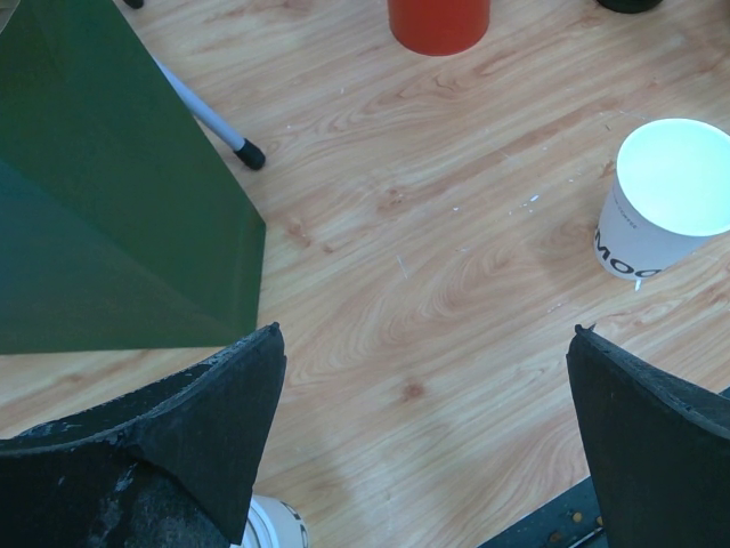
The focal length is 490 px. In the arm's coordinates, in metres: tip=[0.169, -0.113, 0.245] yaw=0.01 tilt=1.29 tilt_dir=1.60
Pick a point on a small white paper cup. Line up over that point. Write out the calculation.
Small white paper cup: at (682, 196)
Going straight down, the gripper lands at: (443, 427)
Gap right in the image ≈ 0.155 m
Gap up in the image ≈ 0.129 m
Image right, in the arm's axes = (cos(yaw), sin(yaw)) = (cos(0.01), sin(0.01)) = (1.000, 0.010)
Image up, in the arm's axes = (-sin(yaw), cos(yaw)) = (-0.010, 1.000)
Move = gap right · image right + gap up · image up = 0.155 · (1.000, 0.010) + 0.129 · (-0.010, 1.000) = (0.154, 0.131) m
Goal = tip + move = (0.169, -0.113) + (0.154, 0.131) = (0.323, 0.018) m
Distance to move = √(0.154² + 0.131²) = 0.202 m
Lined up before moving (within 0.02 m)? 0.202 ≥ 0.02, so no
